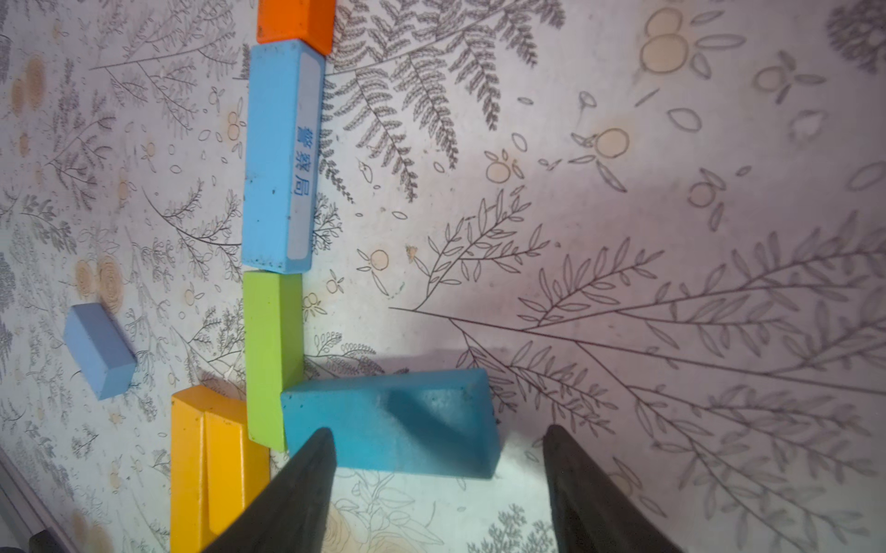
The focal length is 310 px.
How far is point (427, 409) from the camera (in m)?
0.105
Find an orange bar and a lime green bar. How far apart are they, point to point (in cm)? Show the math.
Orange bar: at (302, 20), depth ≈ 11.9 cm
Lime green bar: at (272, 292), depth ≈ 13.5 cm
Offset across the image ≈ 10.0 cm
Depth offset = 13.5 − 11.9 = 1.6 cm
Distance = √(offset across the image² + depth offset²) = √(10.0² + 1.6²) = 10.1 cm
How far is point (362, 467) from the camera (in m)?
0.119
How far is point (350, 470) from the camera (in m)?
0.140
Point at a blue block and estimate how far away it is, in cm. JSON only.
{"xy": [407, 423], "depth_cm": 10.9}
